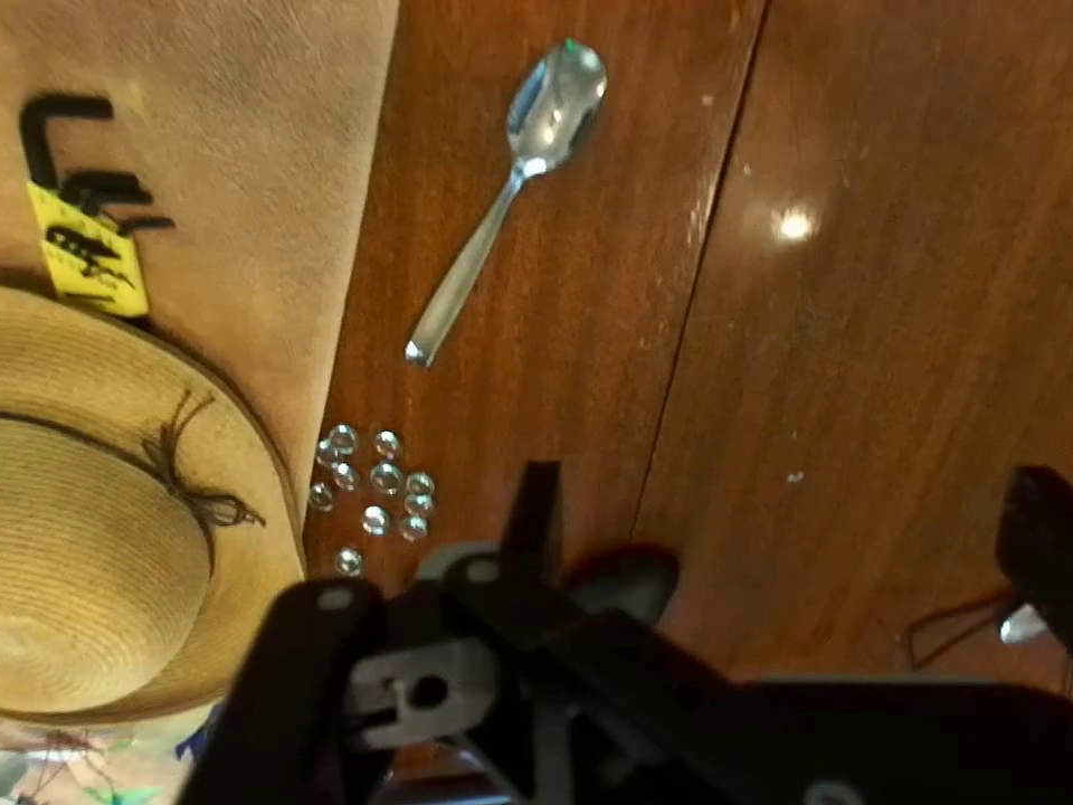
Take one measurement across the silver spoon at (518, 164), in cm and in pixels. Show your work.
Real span ≈ 20.0 cm
Endpoints: (405, 358), (588, 47)
Apparent span = √((588 - 405)² + (358 - 47)²) = 361 px
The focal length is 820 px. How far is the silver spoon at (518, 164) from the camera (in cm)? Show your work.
Depth = focal length × real span / apparent span = 820 × 20.0 / 361 = 45.4 cm
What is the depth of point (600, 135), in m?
0.411
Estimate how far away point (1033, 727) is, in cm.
8.8
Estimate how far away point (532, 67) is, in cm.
39.7
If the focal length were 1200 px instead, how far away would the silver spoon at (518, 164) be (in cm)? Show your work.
Depth = focal length × real span / apparent span = 1200 × 20.0 / 361 = 66.5 cm
